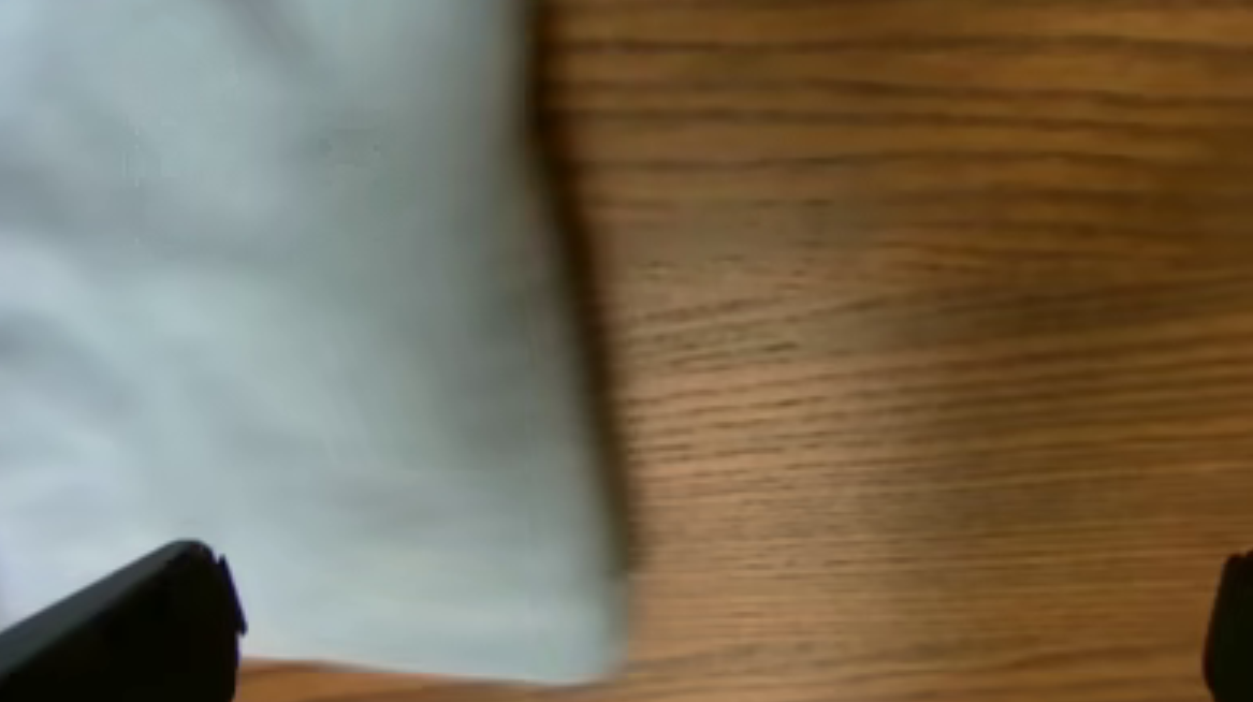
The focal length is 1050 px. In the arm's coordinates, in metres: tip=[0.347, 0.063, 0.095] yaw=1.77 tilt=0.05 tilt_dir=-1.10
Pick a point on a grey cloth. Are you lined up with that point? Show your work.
Grey cloth: at (133, 275)
Spot straight below the gripper: (751, 168)
Offset right in the image ≈ -0.122 m
Offset up in the image ≈ -0.028 m
Image right, in the arm's axes = (cos(yaw), sin(yaw)) = (cos(1.77), sin(1.77)) = (-0.198, 0.980)
Image up, in the arm's axes = (-sin(yaw), cos(yaw)) = (-0.980, -0.198)
Move = offset right * image right + offset up * image up = -0.122 * (-0.198, 0.980) + (-0.028) * (-0.980, -0.198) = (0.052, -0.114) m
Target = tip + move = (0.347, 0.063) + (0.052, -0.114) = (0.399, -0.051) m
Length of the move = sqrt(0.052^2 + (-0.114)^2) = 0.125 m
Lined up (within 0.02 m)? 0.125 >= 0.02, so no
